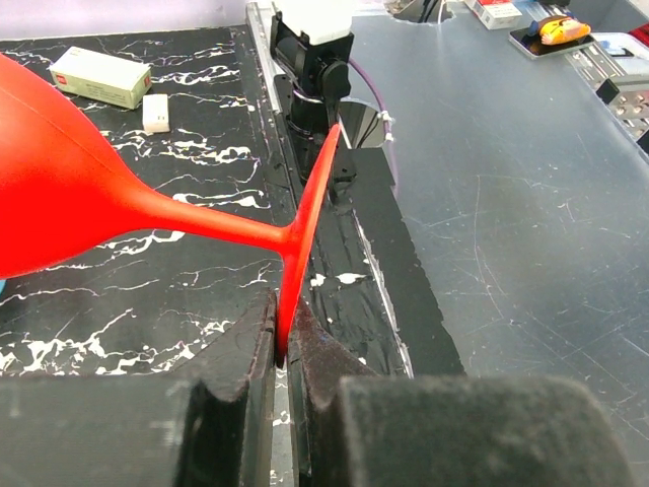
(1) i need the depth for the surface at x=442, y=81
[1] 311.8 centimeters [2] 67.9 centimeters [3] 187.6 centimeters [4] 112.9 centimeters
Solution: [2]
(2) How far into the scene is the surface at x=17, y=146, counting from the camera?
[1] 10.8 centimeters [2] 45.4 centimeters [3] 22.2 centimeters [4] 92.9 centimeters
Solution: [1]
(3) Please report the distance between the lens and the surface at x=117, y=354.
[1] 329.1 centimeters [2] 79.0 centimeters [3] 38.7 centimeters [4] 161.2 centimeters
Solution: [3]
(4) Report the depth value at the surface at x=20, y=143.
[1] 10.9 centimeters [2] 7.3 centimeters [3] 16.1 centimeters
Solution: [1]
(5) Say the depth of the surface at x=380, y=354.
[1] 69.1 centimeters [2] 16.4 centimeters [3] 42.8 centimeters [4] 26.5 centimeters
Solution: [3]
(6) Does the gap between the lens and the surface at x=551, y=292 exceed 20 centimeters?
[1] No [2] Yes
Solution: [2]
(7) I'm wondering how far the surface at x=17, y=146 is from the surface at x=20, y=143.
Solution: 0.1 centimeters
